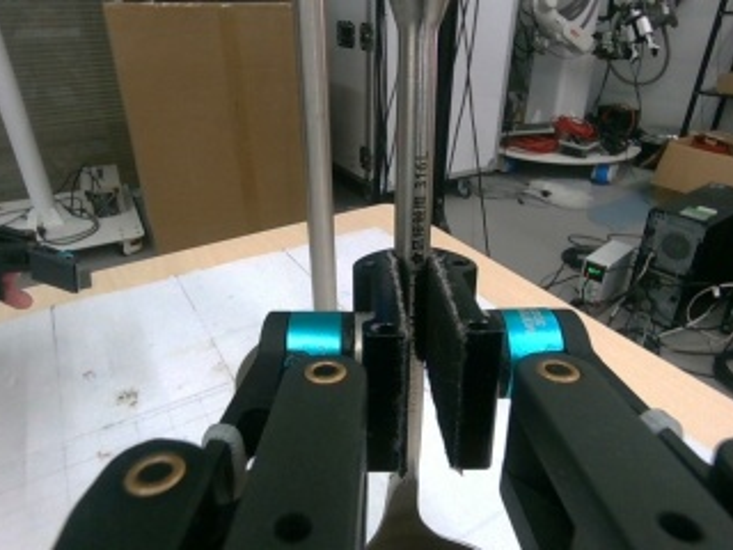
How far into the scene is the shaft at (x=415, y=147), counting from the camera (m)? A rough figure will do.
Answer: 0.1 m
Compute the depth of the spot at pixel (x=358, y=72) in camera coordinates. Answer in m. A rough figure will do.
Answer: 2.1 m
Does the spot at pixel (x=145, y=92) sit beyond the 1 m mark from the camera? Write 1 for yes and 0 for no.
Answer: 1
